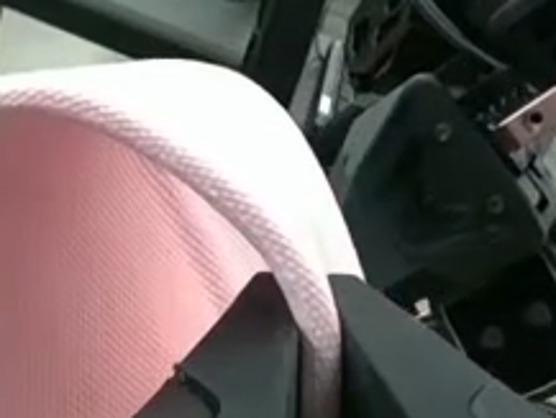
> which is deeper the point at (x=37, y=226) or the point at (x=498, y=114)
The point at (x=498, y=114)
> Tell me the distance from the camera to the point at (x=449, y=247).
Approximately 233 mm
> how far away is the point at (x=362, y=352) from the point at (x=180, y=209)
Approximately 54 mm
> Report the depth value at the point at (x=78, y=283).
Approximately 131 mm
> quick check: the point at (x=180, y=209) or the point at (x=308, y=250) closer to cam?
The point at (x=308, y=250)
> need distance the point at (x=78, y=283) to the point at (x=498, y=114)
Approximately 153 mm
